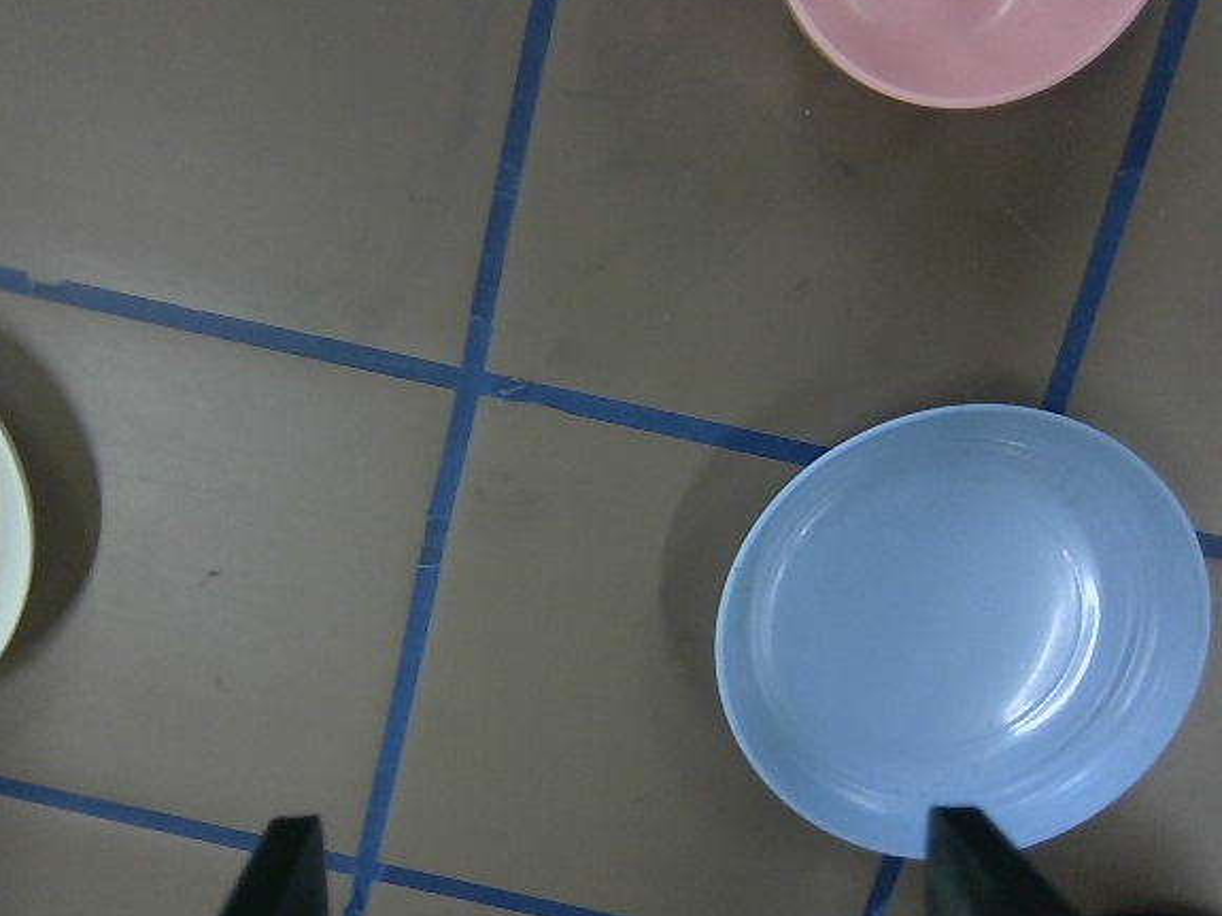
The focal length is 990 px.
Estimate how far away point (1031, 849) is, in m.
0.450
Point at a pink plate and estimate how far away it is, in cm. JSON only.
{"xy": [931, 37], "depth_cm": 36.6}
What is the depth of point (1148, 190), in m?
0.387
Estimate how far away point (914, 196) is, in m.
0.392
